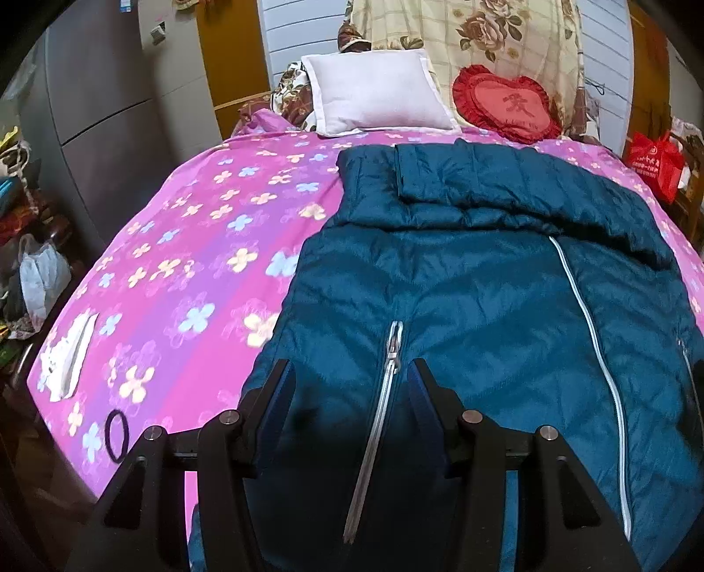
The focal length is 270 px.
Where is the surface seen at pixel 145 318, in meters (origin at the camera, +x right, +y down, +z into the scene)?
(-0.233, 0.026, 0.240)

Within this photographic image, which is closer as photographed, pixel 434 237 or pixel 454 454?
pixel 454 454

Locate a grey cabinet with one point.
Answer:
(101,110)

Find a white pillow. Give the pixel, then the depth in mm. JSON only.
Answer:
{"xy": [375, 92], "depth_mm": 593}

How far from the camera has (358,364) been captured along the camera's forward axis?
0.550ft

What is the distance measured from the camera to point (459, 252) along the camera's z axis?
22.7 cm

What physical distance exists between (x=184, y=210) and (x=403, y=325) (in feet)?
1.465

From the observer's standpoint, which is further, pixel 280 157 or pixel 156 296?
pixel 280 157

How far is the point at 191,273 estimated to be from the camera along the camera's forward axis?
0.283 m

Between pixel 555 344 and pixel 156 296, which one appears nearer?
pixel 555 344

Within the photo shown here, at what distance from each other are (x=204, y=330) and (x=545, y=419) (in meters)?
0.275

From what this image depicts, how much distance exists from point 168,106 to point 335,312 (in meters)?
1.676

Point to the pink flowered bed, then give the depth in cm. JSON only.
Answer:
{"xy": [198, 246], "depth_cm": 32.1}

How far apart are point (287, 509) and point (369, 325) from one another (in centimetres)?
13.3

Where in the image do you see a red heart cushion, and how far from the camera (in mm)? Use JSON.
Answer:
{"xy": [505, 103], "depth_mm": 670}

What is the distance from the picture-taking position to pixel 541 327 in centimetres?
16.0

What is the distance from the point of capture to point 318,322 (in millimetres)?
187

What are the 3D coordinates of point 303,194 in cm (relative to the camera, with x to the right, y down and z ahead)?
(-7.3, -15.2, 38.4)

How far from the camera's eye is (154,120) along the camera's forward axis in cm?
79.9

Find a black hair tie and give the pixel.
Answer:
[117, 434]

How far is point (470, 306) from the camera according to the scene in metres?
0.185

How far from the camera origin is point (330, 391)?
0.501 feet

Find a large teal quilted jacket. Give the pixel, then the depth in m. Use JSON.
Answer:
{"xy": [461, 286], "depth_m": 0.199}
